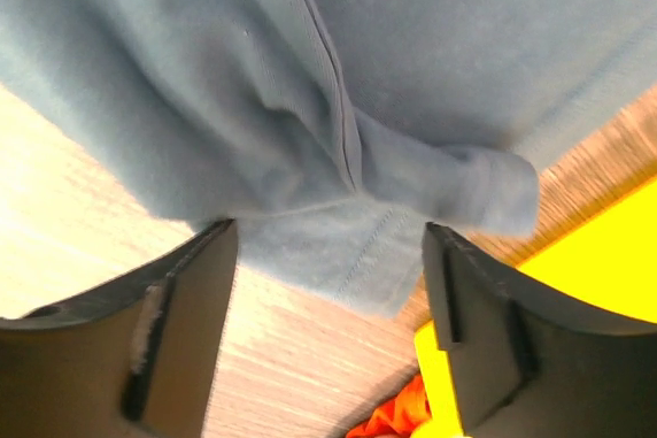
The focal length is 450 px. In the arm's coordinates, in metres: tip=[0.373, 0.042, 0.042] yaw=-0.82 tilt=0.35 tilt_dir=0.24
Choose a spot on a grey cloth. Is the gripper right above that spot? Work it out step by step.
Grey cloth: at (326, 76)
Where the gripper would land: (324, 209)
Gap right in the image ≈ 0.002 m
Gap up in the image ≈ 0.049 m
Image right, in the arm's axes = (cos(yaw), sin(yaw)) = (cos(-0.82), sin(-0.82)) = (0.682, -0.731)
Image up, in the arm's axes = (-sin(yaw), cos(yaw)) = (0.731, 0.682)
Move = gap right × image right + gap up × image up = 0.002 × (0.682, -0.731) + 0.049 × (0.731, 0.682) = (0.037, 0.032) m
New position = tip + move = (0.373, 0.042) + (0.037, 0.032) = (0.410, 0.074) m
Distance to move = √(0.037² + 0.032²) = 0.049 m
Lined up (within 0.02 m)? 0.049 ≥ 0.02, so no
